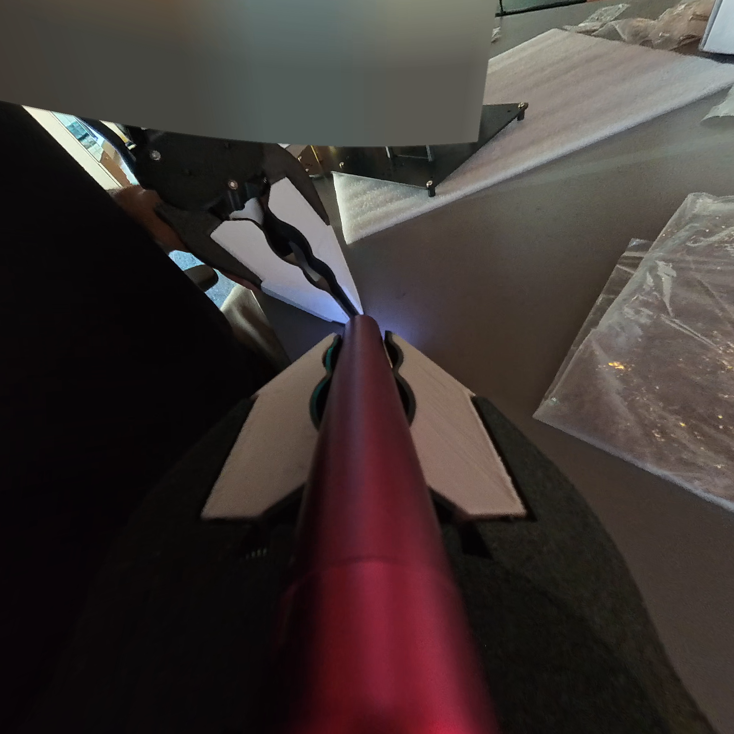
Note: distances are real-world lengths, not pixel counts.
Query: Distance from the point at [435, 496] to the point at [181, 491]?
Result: Approximately 0.055 metres.
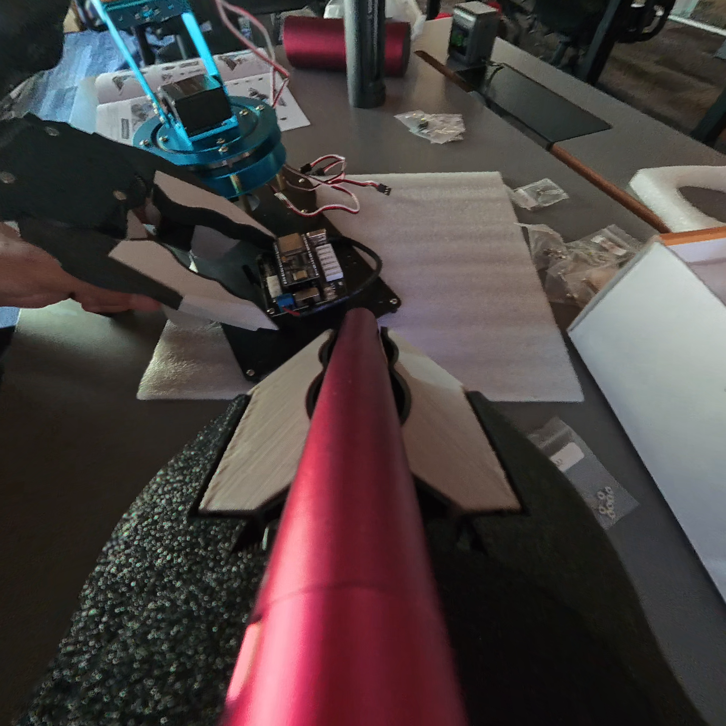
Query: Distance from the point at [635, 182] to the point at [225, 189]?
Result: Approximately 0.412 metres.
